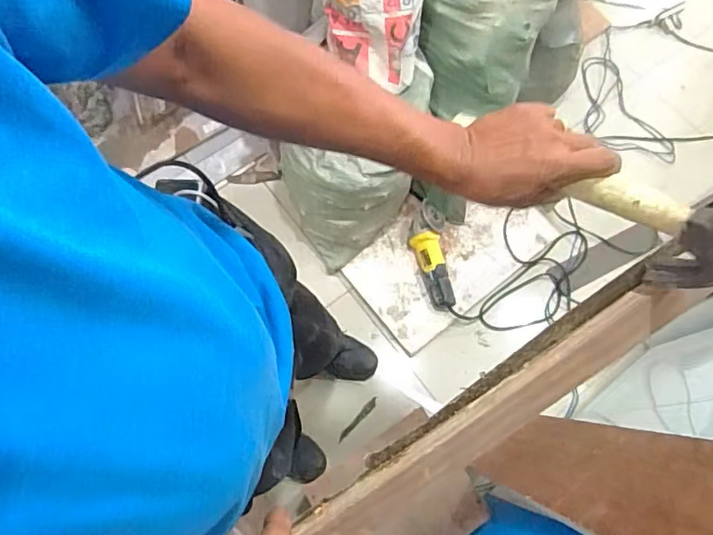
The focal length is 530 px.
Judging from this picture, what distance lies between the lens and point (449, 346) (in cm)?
139.8

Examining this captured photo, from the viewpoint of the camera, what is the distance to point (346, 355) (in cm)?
135.4

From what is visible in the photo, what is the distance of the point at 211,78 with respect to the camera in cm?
35.7

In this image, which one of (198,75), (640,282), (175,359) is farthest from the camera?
(640,282)

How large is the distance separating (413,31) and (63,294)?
3.503 feet

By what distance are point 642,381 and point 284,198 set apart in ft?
3.673

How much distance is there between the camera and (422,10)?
1085 millimetres

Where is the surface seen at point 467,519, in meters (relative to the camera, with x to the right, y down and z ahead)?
(0.226, 0.509, 1.058)

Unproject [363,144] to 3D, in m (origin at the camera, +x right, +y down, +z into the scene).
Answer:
(0.006, -0.100, 0.426)

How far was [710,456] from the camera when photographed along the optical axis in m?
0.592

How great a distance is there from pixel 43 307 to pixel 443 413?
0.358m

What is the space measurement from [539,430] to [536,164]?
0.743m

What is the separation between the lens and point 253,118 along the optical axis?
39.4 cm

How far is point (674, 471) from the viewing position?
0.621 metres

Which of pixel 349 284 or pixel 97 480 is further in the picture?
pixel 349 284

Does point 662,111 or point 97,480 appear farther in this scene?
point 662,111

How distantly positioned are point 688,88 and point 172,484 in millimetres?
1924

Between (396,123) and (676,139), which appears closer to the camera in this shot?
(396,123)

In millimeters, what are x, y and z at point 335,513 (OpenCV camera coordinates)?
(-18, 218, 470)

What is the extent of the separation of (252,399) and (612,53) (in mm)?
1837

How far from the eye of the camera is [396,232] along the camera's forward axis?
150.2cm

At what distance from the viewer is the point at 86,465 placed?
233 millimetres

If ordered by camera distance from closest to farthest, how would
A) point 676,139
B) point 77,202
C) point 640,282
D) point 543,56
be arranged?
1. point 77,202
2. point 640,282
3. point 543,56
4. point 676,139
